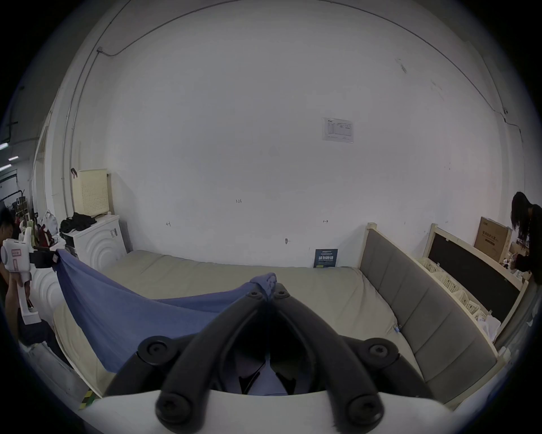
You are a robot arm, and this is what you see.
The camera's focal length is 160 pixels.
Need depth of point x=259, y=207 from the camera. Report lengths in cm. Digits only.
110.1
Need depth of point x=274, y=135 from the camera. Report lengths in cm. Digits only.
96.6
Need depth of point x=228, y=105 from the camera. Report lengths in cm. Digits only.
91.9
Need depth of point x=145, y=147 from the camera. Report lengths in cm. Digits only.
101.7
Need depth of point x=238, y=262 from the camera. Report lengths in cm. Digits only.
122.2
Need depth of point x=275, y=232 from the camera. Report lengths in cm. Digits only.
114.2
